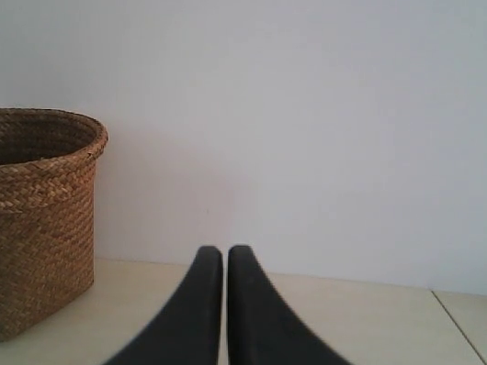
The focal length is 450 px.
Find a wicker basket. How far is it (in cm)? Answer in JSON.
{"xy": [14, 216], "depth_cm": 49.1}
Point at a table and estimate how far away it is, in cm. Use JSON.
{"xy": [468, 335], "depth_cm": 64.9}
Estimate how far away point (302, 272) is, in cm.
75.3
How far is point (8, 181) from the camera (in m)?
0.462
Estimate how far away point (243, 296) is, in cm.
9.0
